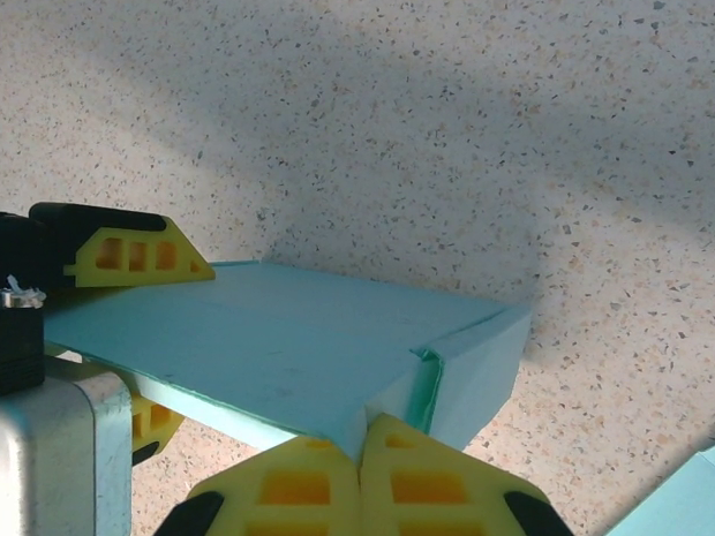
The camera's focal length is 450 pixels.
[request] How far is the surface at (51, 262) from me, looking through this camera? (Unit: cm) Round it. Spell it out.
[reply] thirteen centimetres
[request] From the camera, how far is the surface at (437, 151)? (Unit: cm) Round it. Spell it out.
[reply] twenty-three centimetres
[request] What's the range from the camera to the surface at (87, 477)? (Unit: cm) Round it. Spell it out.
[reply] nine centimetres
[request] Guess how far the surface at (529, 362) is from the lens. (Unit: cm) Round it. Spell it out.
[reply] twenty-one centimetres
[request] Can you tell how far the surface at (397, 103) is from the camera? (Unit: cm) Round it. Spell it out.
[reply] twenty-four centimetres
